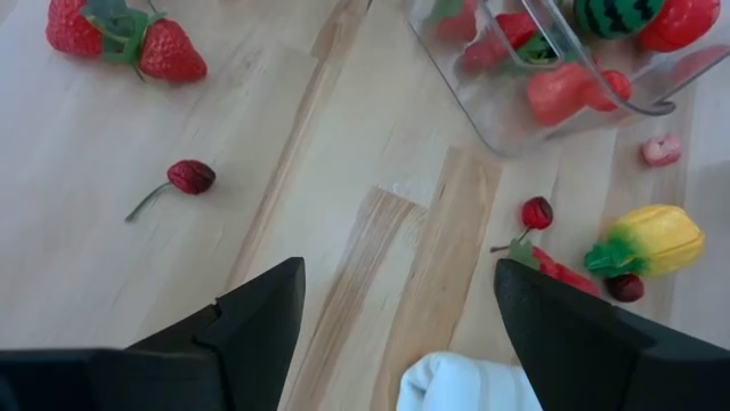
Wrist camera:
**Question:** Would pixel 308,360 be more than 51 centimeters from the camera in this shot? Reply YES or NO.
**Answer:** NO

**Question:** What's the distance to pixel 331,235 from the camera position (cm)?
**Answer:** around 22.8 centimeters

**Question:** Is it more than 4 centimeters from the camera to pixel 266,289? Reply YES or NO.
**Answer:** YES

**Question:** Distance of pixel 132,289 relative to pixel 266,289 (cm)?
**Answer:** around 15.6 centimeters

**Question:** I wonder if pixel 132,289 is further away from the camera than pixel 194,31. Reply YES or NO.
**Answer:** NO

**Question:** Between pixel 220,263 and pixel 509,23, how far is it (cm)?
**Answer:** around 24.8 centimeters

